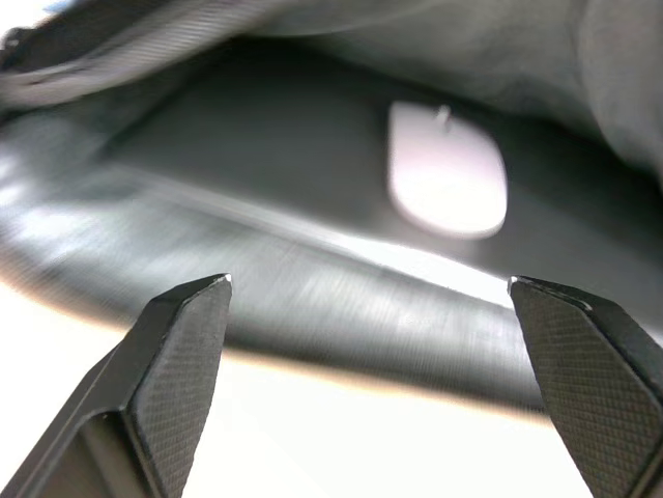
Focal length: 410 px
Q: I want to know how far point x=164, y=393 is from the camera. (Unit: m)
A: 0.065 m
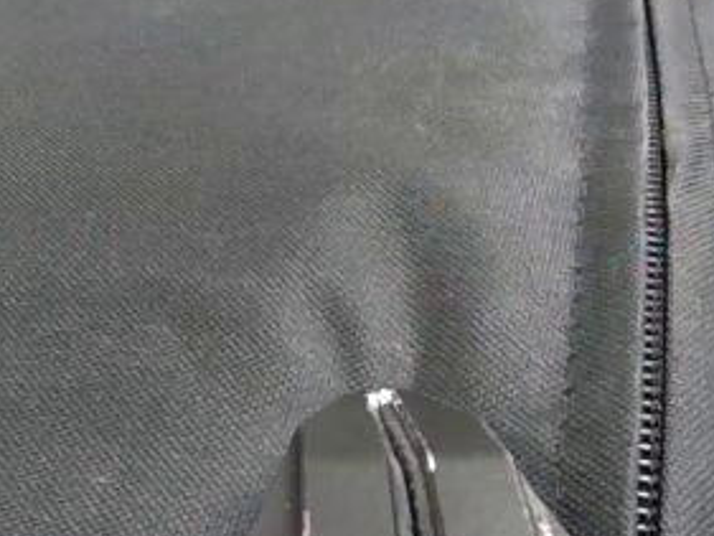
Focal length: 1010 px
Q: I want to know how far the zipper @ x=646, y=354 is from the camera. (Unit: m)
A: 0.111 m
